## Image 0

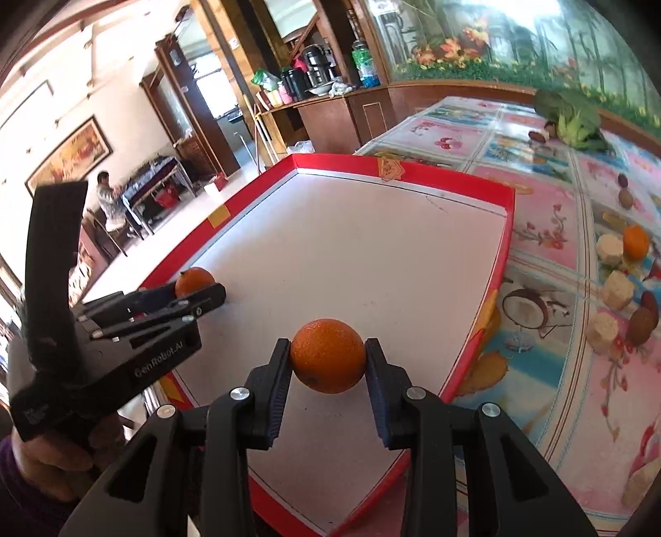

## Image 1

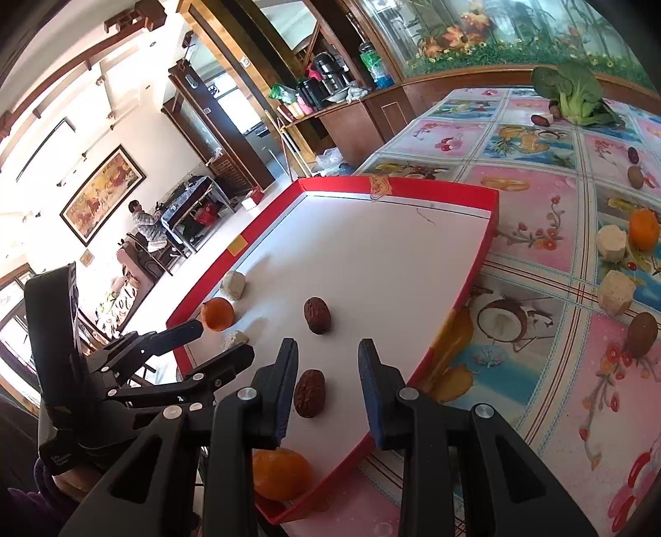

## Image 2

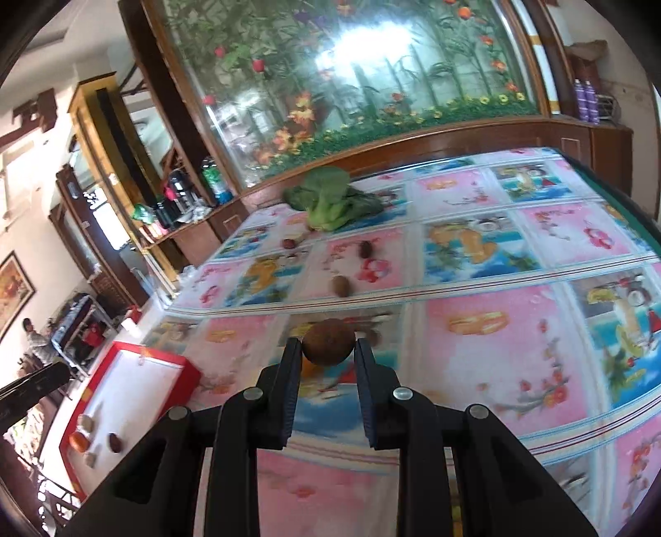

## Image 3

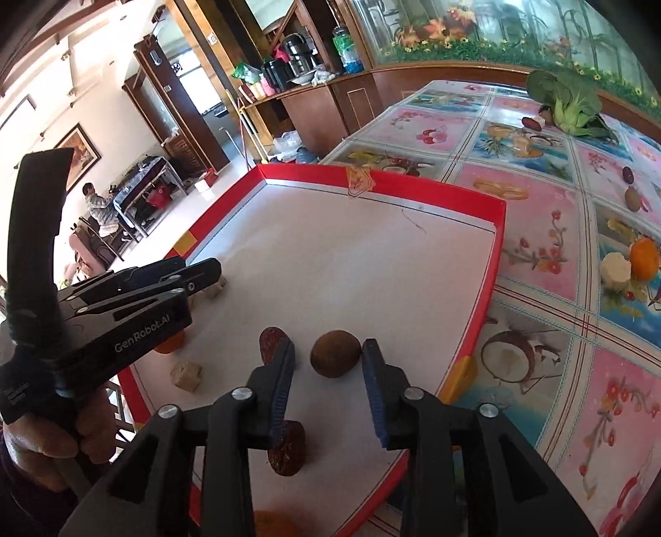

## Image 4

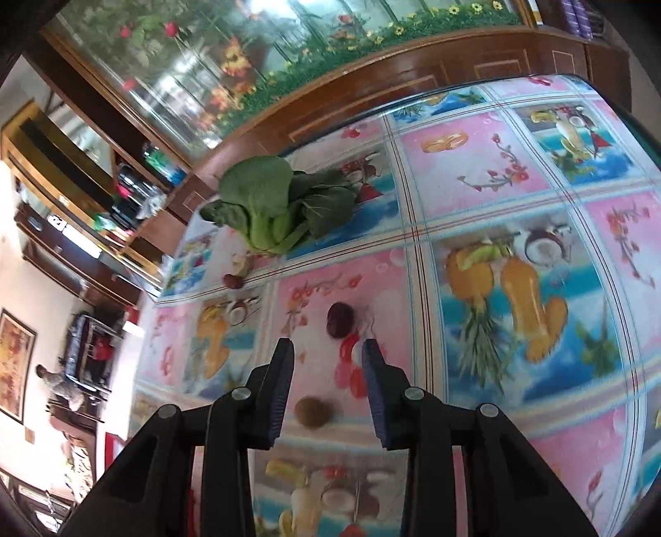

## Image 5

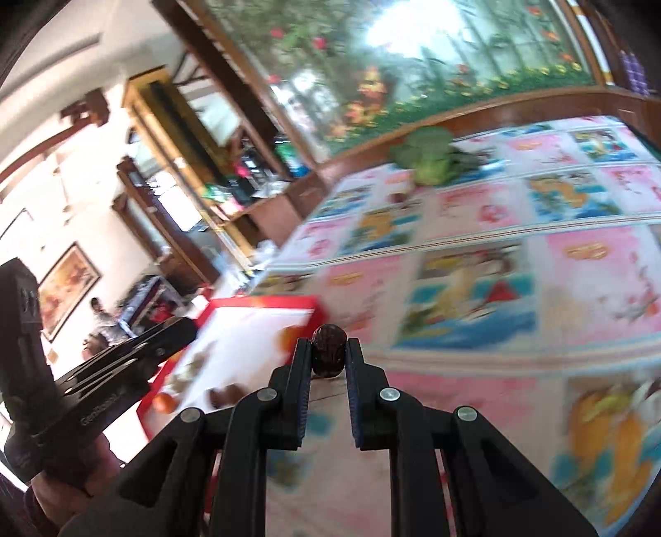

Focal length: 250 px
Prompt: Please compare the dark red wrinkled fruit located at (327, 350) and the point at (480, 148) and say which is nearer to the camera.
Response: dark red wrinkled fruit located at (327, 350)

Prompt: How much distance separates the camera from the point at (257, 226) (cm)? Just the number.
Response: 219.7

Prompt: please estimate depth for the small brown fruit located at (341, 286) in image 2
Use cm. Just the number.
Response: 25.7

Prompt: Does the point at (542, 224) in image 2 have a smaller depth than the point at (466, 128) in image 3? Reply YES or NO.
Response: YES

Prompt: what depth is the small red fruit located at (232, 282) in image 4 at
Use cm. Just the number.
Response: 27.3

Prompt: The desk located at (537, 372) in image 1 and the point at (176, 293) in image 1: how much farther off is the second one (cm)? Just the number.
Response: 250.9

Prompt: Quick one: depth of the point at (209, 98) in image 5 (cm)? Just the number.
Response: 329.0

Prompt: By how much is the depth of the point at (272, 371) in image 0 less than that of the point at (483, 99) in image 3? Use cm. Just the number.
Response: 21.2

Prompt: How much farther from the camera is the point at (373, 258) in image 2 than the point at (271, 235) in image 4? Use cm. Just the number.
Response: 6.0

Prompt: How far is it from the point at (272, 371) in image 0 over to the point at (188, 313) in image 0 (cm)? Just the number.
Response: 8.7

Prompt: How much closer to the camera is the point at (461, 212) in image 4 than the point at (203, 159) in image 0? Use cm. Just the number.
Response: 294.4

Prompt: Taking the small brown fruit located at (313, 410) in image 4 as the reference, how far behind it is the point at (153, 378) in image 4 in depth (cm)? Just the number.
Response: 14.6

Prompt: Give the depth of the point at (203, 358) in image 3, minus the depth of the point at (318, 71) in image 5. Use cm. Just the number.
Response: -87.2

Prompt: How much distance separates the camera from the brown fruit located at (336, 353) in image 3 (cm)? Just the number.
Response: 11.6

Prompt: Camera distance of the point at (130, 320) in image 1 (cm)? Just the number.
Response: 309.2

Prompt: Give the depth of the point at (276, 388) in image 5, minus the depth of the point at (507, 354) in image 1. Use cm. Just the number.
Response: -2.6

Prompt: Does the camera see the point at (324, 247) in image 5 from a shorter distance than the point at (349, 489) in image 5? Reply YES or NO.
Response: NO

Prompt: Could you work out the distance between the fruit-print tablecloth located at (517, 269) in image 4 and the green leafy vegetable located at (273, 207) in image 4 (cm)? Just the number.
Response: 19.8

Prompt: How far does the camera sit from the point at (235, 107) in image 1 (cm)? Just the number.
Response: 397.2

